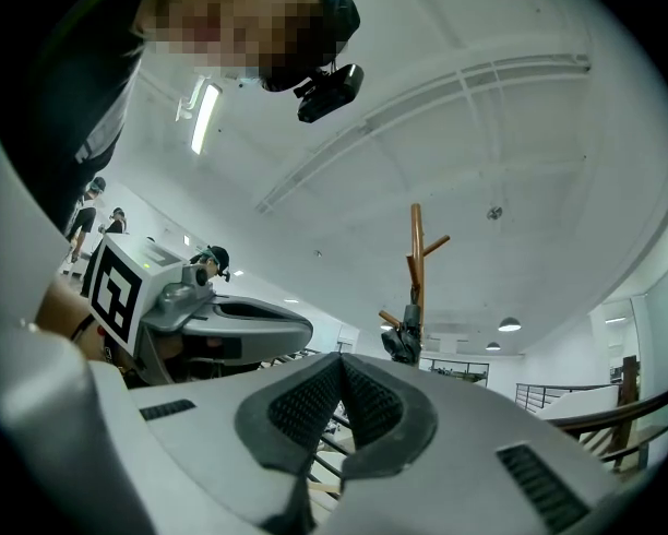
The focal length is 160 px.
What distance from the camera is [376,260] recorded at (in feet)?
13.06

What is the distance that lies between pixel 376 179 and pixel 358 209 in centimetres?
67.8

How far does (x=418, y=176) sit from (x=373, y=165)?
0.66m

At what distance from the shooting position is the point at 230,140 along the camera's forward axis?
2.04m

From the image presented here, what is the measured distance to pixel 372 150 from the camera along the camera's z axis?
192.1cm

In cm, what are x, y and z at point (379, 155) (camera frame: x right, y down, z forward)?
(60.7, -153.3, 196.6)

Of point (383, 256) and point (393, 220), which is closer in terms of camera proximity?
point (393, 220)

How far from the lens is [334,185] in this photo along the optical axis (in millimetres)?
2596

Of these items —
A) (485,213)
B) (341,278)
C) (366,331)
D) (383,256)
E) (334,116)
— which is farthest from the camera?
(366,331)

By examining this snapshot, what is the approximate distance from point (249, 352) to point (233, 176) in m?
3.73

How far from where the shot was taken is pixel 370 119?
1507 millimetres

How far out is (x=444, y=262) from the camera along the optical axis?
3.25 m

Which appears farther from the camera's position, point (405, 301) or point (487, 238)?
point (405, 301)

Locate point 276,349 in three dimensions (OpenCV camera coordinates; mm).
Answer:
(-53, 75, 139)

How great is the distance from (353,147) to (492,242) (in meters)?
2.96

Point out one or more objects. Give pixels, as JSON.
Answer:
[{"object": "coat rack", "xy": [416, 258]}]

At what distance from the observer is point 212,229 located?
3710mm

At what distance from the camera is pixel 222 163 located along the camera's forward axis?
2468 millimetres
